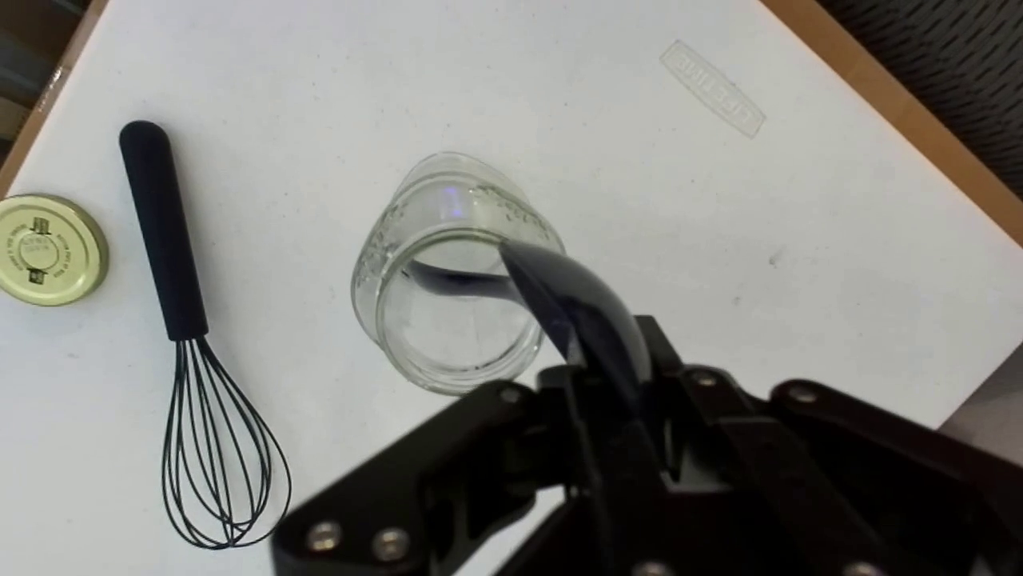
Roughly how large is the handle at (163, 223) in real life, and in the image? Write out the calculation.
Actual size ≈ 12.4 cm
Opposite edges: (139, 121), (191, 338)
Size in the image = √((191 − 139)² + (338 − 121)²) = 223 px
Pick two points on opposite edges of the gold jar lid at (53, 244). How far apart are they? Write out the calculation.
Actual size ≈ 6.5 cm
Opposite edges: (53, 197), (53, 305)
Size in the image = 305 − 197 = 108 px
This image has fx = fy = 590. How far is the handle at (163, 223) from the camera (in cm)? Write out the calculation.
Depth = focal length × actual size ÷ size in the image = 590 × 12.4 ÷ 223 = 32.8 cm
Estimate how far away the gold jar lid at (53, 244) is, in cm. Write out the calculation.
Depth = focal length × actual size ÷ size in the image = 590 × 6.5 ÷ 108 = 35.5 cm
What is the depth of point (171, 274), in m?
0.335
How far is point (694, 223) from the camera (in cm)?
38.5
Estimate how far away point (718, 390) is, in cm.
12.3
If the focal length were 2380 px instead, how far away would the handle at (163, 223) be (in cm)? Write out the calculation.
Depth = focal length × actual size ÷ size in the image = 2380 × 12.4 ÷ 223 = 132.3 cm
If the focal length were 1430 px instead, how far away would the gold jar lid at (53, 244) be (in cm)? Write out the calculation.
Depth = focal length × actual size ÷ size in the image = 1430 × 6.5 ÷ 108 = 86.1 cm
